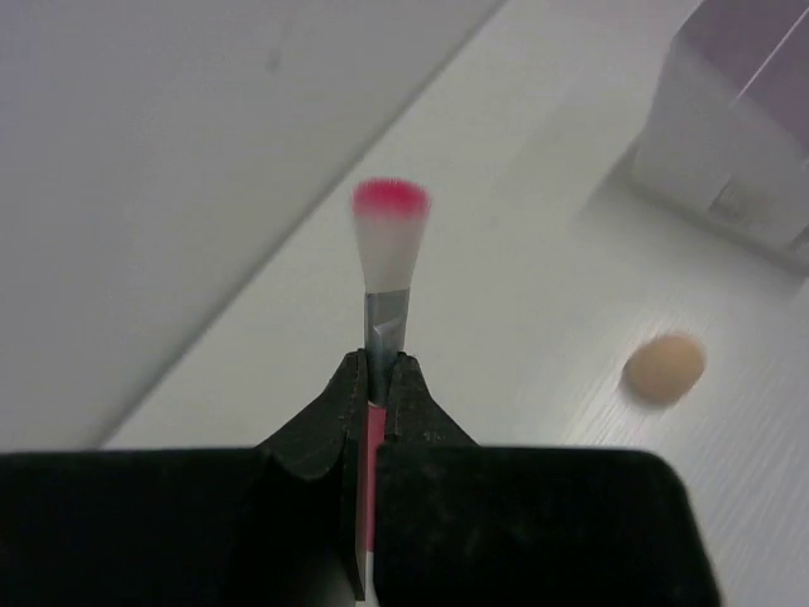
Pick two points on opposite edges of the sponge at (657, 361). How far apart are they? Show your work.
Actual size ≈ 4.4 cm
Opposite edges: (640, 345), (688, 392)
Size in pixels = sqrt((688 - 640)^2 + (392 - 345)^2) = 67 px
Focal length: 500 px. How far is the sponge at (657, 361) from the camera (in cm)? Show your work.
Depth = focal length * actual size / size in pixels = 500 * 4.4 / 67 = 32.8 cm
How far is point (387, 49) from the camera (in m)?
0.422
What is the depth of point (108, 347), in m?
0.363
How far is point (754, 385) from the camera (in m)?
0.321
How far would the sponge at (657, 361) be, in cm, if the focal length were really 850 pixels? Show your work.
Depth = focal length * actual size / size in pixels = 850 * 4.4 / 67 = 55.8 cm
